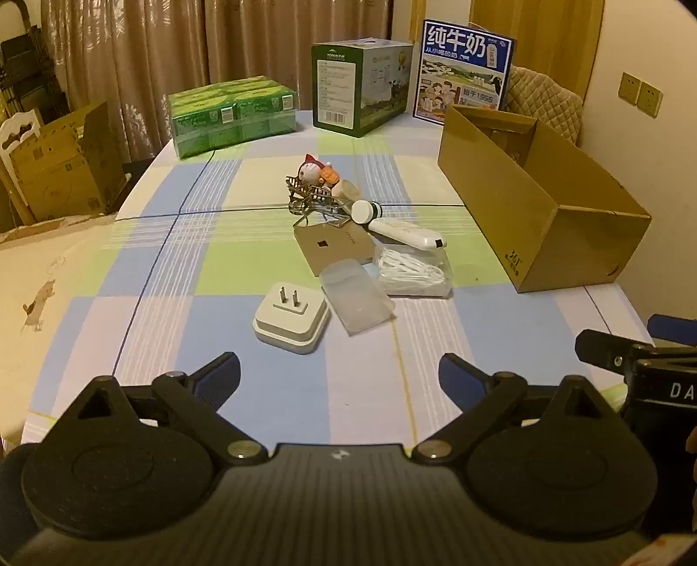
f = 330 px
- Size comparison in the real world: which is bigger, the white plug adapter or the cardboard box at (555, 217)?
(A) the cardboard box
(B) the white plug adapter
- (A) the cardboard box
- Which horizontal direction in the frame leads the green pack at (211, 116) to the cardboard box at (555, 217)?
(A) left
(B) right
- (B) right
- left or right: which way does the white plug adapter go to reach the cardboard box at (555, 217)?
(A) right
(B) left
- (A) right
